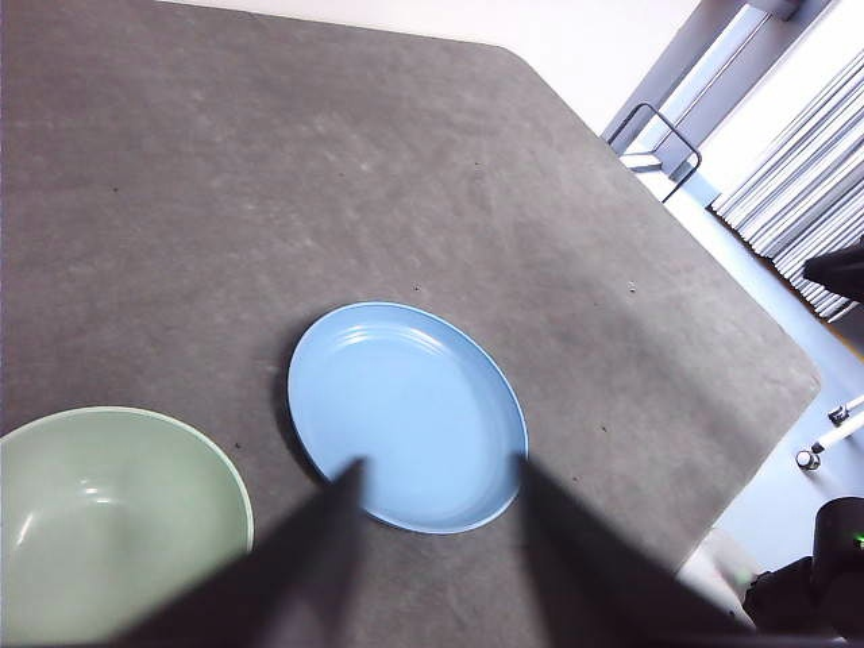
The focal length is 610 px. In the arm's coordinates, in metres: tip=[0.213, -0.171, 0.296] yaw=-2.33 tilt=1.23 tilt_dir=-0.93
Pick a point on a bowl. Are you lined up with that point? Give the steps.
Bowl: pixel (115, 519)
Going straight down, the gripper lands: below the picture
Error right in the picture ≈ -0.080 m
Error up in the picture ≈ 0.112 m
Picture right, in the arm's axes = (cos(yaw), sin(yaw)) = (cos(-2.33), sin(-2.33)) = (-0.688, -0.725)
Picture up, in the arm's axes = (-sin(yaw), cos(yaw)) = (0.725, -0.688)
Move = error right * picture right + error up * picture up = -0.080 * (-0.688, -0.725) + 0.112 * (0.725, -0.688) = (0.136, -0.019) m
New position = tip + move = (0.213, -0.171) + (0.136, -0.019) = (0.349, -0.190) m
Distance to move = sqrt(0.136^2 + (-0.019)^2) = 0.137 m
Lined up (within 0.02 m)? 0.137 >= 0.02, so no
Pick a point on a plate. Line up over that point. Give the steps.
Plate: pixel (405, 411)
Going straight down, the gripper lands: below the picture
Error right in the picture ≈ 0.085 m
Error up in the picture ≈ 0.237 m
Picture right, in the arm's axes = (cos(yaw), sin(yaw)) = (cos(-2.33), sin(-2.33)) = (-0.688, -0.725)
Picture up, in the arm's axes = (-sin(yaw), cos(yaw)) = (0.725, -0.688)
Move = error right * picture right + error up * picture up = 0.085 * (-0.688, -0.725) + 0.237 * (0.725, -0.688) = (0.113, -0.225) m
New position = tip + move = (0.213, -0.171) + (0.113, -0.225) = (0.326, -0.396) m
Distance to move = sqrt(0.113^2 + (-0.225)^2) = 0.252 m
Lined up before the move (within 0.02 m)? 0.252 >= 0.02, so no
